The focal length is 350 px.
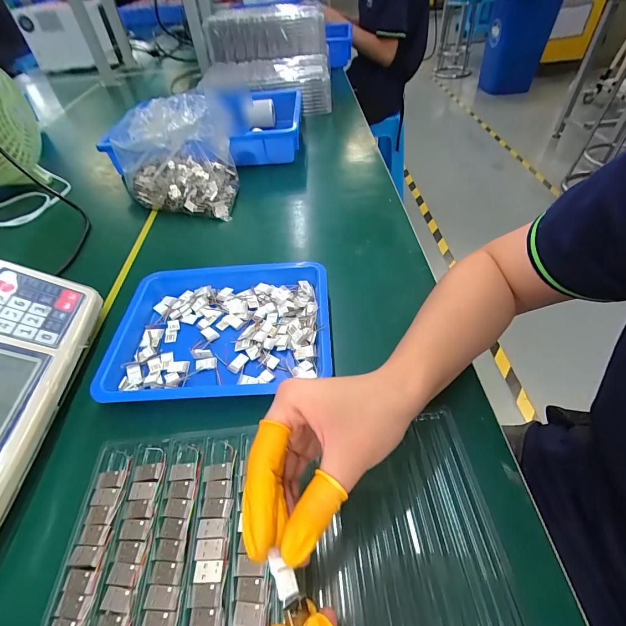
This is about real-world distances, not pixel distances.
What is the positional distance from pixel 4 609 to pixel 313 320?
301mm

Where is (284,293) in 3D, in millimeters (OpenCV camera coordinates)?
(-32, -22, 386)

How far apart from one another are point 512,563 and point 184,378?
0.290 m

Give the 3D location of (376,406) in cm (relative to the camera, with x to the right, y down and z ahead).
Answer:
(3.7, 5.5, 20.2)

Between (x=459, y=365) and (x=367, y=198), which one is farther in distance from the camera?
(x=367, y=198)

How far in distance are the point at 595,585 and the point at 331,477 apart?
1.037ft

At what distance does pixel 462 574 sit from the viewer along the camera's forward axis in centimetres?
22.7

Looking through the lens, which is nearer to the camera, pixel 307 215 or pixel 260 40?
pixel 307 215

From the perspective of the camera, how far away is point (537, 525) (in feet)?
0.775

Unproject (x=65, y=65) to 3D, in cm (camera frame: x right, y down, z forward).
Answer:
(-96.5, -96.8, 135.6)

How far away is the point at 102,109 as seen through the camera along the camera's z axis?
1.265 meters

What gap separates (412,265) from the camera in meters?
0.431

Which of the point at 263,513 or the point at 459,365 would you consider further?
the point at 459,365

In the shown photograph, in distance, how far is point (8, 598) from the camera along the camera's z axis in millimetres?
232

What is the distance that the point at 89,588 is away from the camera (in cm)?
22.4

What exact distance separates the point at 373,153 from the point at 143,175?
40.9cm

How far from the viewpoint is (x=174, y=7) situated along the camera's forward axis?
1.360m

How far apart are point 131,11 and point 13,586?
280.8 centimetres

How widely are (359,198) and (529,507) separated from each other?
0.447 m

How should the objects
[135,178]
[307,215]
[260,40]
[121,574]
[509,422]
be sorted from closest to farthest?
[121,574] < [307,215] < [135,178] < [260,40] < [509,422]

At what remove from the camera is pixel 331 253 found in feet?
1.489

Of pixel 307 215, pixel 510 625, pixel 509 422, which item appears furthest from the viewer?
pixel 509 422

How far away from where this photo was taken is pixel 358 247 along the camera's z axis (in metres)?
0.461
